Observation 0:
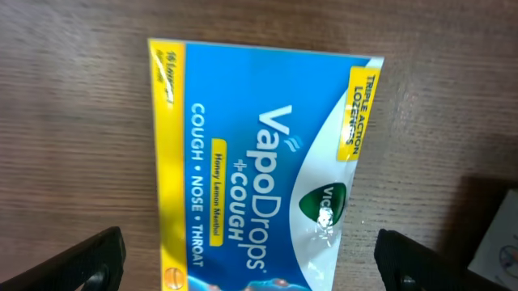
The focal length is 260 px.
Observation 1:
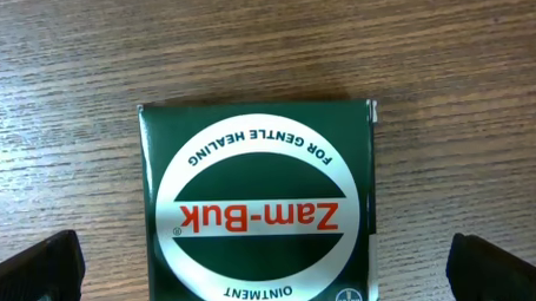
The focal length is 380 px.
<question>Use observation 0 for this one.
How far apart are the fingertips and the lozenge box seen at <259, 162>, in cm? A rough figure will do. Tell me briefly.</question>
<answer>Looks like 3 cm.</answer>
